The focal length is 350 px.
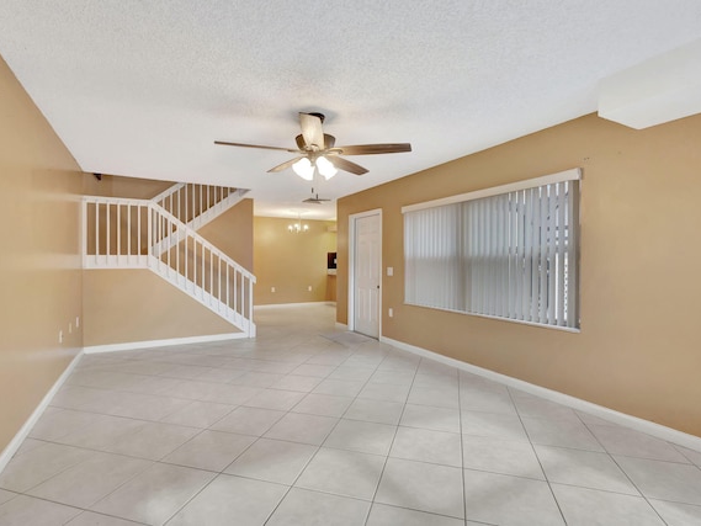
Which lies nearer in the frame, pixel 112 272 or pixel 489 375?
pixel 489 375

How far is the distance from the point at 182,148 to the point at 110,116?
0.83 metres

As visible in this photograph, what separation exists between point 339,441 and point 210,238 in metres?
4.92

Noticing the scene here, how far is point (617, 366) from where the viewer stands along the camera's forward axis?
9.01 feet

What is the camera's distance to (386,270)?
18.1 ft

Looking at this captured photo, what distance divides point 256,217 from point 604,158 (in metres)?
8.16

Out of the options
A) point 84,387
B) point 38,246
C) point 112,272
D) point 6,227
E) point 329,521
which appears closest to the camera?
point 329,521

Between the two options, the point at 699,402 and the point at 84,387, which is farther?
the point at 84,387

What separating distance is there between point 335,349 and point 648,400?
3.50 metres

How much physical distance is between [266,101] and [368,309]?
13.1 ft

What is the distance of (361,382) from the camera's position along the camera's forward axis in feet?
12.1

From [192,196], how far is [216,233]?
753 millimetres

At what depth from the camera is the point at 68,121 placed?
10.3 ft

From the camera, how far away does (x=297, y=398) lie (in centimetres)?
322

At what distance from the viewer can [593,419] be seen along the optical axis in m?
2.81

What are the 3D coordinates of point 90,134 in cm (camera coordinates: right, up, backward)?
(-256, 126, -345)

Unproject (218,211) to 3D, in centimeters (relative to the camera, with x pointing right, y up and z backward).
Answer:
(-239, 93, -635)

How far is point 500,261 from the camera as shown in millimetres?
3627

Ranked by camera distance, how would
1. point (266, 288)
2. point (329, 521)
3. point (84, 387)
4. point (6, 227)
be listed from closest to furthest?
1. point (329, 521)
2. point (6, 227)
3. point (84, 387)
4. point (266, 288)

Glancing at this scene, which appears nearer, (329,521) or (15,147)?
(329,521)

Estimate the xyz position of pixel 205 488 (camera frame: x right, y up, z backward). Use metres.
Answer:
(-0.79, -1.23, -1.91)

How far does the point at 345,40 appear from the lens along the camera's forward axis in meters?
1.99

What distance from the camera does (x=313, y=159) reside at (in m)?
3.00
